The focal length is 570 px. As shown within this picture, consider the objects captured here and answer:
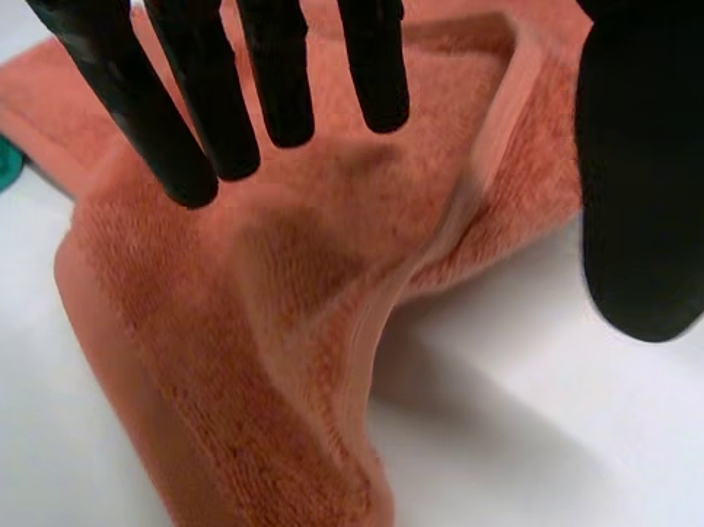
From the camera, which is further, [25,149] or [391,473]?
[25,149]

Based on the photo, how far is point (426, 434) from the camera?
0.507 ft

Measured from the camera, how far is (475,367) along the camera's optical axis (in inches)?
6.53

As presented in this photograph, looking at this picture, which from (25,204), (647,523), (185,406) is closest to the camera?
(647,523)

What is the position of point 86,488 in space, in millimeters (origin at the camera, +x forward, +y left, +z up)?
(166, 77, -66)

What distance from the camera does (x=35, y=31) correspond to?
493 millimetres

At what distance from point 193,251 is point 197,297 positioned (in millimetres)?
22

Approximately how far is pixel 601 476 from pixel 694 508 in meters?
0.021

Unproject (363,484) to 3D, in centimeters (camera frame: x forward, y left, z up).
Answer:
(13.5, -0.3, -5.3)

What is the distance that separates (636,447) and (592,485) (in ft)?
0.052

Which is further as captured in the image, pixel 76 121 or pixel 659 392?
pixel 76 121

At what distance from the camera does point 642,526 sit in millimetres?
129

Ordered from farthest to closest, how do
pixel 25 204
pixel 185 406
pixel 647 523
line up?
pixel 25 204
pixel 185 406
pixel 647 523

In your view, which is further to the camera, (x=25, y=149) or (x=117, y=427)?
(x=25, y=149)

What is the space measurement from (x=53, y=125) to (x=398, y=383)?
237mm

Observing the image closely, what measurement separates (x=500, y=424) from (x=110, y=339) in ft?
0.409

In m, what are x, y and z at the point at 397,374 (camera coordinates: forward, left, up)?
(0.169, -0.013, -0.033)

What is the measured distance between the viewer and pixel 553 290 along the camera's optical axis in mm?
179

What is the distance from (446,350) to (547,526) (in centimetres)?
5.6

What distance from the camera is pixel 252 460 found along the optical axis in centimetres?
14.6

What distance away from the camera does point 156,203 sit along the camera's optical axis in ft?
0.715

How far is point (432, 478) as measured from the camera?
5.76 inches

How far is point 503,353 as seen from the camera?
0.550 ft
